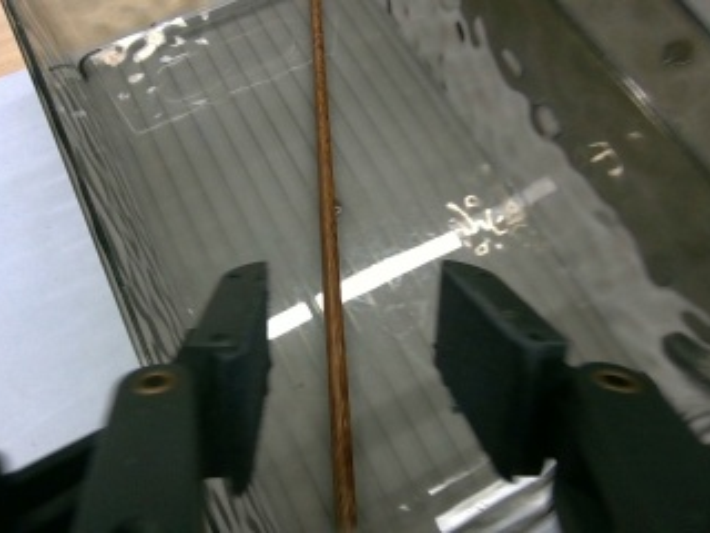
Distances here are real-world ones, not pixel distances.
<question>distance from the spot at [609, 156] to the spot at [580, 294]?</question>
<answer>6.3 centimetres</answer>
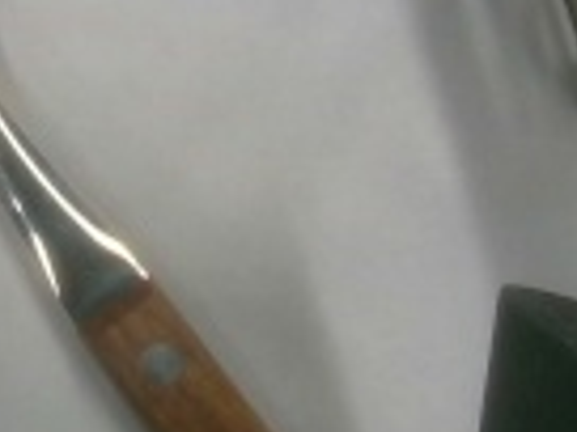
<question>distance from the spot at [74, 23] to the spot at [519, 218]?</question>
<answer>7.5 centimetres</answer>
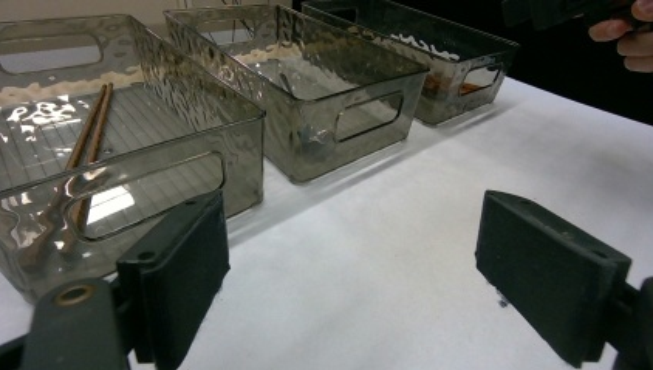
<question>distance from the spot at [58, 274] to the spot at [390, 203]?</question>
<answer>22.1 centimetres</answer>
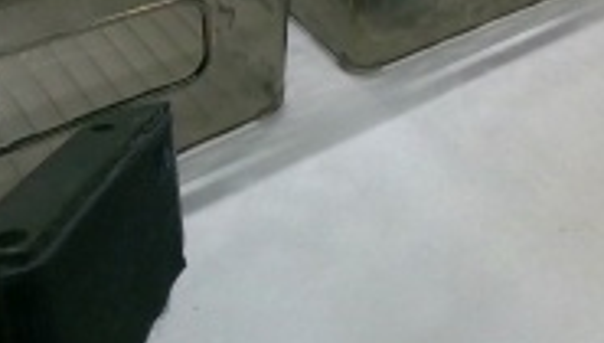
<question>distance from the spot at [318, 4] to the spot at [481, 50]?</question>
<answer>7.3 centimetres</answer>
